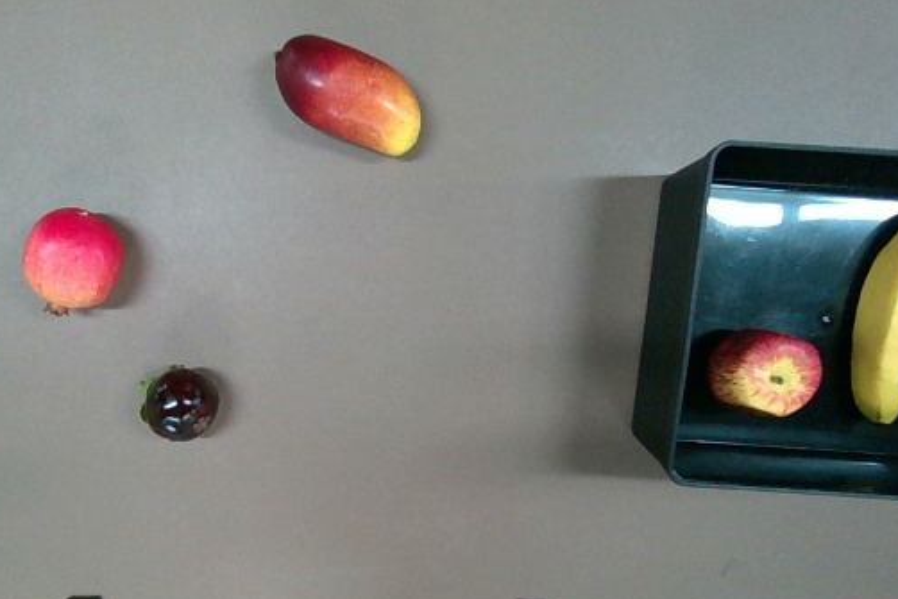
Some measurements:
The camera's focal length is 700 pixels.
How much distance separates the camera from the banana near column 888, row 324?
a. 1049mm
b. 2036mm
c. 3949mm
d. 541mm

d.

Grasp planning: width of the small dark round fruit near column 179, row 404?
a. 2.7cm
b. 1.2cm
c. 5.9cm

c.

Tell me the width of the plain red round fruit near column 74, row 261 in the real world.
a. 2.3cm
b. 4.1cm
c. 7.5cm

c.

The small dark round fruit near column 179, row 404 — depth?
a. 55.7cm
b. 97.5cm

a.

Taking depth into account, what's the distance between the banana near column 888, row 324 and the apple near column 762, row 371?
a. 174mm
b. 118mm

b.

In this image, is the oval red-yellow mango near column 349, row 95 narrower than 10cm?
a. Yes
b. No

a.

